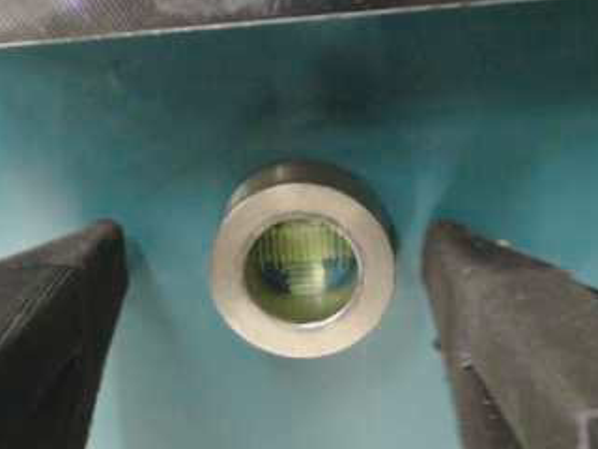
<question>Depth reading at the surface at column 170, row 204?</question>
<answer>16.7 centimeters.</answer>
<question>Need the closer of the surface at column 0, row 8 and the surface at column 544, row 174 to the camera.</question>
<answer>The surface at column 0, row 8.</answer>
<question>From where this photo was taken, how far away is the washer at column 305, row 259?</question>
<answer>16.7 centimeters.</answer>
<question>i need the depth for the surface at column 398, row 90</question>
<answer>16.1 centimeters.</answer>
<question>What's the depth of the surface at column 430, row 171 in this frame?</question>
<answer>16.5 centimeters.</answer>
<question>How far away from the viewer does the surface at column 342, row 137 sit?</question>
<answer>16.4 centimeters.</answer>
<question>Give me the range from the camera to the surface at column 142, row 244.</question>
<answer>16.9 centimeters.</answer>
